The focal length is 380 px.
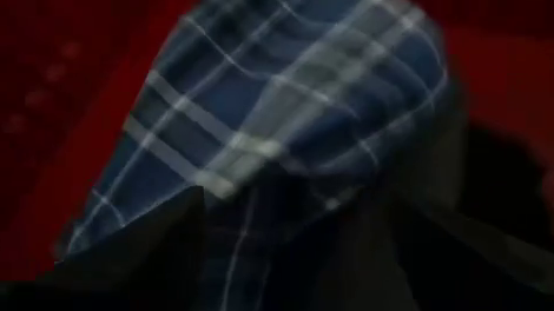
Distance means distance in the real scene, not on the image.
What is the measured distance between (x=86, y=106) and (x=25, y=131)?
71mm

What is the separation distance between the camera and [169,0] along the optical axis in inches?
18.34

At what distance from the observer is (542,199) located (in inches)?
10.95

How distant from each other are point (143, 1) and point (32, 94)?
0.171 meters

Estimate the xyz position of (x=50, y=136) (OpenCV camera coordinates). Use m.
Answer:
(-0.246, -0.021, 0.403)

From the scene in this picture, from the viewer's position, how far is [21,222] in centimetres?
38.7

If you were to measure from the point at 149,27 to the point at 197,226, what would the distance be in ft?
1.420

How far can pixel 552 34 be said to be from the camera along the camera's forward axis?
30.3cm

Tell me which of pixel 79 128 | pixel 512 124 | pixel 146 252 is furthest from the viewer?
pixel 79 128

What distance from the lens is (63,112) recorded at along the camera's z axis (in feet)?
1.335

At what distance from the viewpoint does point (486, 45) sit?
332mm

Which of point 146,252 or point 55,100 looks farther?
point 55,100

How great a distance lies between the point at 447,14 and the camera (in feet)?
1.070

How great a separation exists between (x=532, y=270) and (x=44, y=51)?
0.434 m

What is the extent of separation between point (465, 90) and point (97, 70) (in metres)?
0.383

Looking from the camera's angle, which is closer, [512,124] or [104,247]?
[104,247]

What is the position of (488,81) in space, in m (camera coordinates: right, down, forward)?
(0.177, -0.062, 0.323)

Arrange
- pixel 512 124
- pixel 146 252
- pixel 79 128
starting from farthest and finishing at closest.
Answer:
pixel 79 128
pixel 512 124
pixel 146 252

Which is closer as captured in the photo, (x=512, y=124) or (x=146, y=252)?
(x=146, y=252)

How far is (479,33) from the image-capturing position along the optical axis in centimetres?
33.0

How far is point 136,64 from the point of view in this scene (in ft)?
1.474

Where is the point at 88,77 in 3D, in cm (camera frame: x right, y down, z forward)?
(-21.4, -8.9, 42.2)

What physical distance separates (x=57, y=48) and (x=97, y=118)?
0.085 meters
